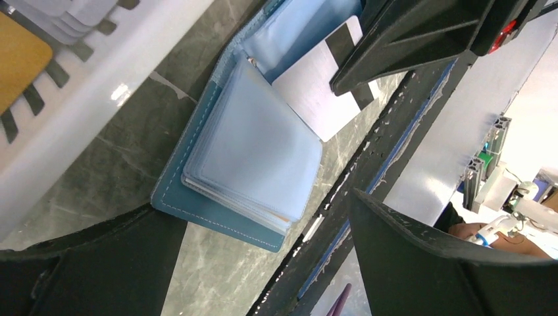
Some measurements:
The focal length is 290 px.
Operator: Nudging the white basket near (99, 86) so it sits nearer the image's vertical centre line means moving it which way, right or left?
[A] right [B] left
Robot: [A]
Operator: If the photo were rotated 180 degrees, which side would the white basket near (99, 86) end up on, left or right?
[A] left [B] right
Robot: [B]
